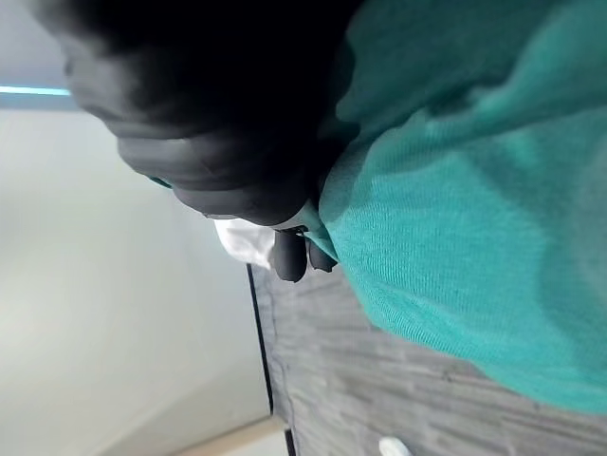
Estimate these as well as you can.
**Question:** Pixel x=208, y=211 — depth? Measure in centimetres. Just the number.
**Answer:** 7.4

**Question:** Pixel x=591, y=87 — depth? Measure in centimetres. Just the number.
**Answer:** 3.6

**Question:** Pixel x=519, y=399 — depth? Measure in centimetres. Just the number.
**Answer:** 63.5

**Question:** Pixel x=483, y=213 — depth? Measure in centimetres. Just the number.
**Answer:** 4.4

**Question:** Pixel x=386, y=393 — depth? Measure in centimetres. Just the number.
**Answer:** 100.8

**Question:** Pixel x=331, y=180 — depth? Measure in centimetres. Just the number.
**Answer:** 6.4

